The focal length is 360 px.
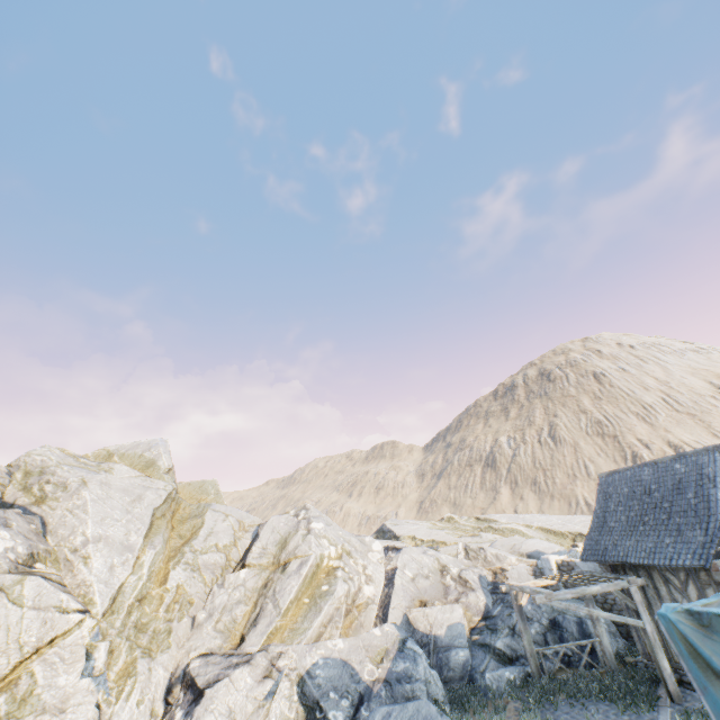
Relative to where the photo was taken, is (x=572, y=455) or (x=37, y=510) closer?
(x=37, y=510)

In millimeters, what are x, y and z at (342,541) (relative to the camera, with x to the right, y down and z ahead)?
(-900, 9376, 18578)

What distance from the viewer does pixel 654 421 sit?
2511 inches

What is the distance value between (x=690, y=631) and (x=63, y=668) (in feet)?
56.5

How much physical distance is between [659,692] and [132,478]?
73.8 ft

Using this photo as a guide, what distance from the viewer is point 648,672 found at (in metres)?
11.6

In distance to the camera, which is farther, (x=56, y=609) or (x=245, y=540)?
(x=245, y=540)

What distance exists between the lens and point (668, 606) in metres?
7.68

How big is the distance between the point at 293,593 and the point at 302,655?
2465mm

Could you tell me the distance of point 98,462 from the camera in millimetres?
18766

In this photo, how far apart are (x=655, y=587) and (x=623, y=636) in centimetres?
526

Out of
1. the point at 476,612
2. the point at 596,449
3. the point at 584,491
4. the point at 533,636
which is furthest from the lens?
the point at 596,449

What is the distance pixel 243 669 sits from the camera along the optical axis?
1214cm

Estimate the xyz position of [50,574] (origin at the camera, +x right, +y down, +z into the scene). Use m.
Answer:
(-11.48, 7.94, 13.34)

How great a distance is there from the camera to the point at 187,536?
1883cm

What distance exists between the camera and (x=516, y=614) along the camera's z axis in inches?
526

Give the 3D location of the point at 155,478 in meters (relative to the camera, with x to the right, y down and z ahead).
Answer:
(-11.37, 6.61, 20.05)

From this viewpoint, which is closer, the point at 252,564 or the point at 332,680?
the point at 332,680

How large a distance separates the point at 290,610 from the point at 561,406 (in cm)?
8077

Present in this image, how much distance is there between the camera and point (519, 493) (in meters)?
65.0

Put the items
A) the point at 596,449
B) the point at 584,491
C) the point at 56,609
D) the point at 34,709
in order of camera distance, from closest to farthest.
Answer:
1. the point at 34,709
2. the point at 56,609
3. the point at 584,491
4. the point at 596,449

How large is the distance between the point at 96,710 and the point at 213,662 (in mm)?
3415

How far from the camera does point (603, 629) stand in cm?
1314
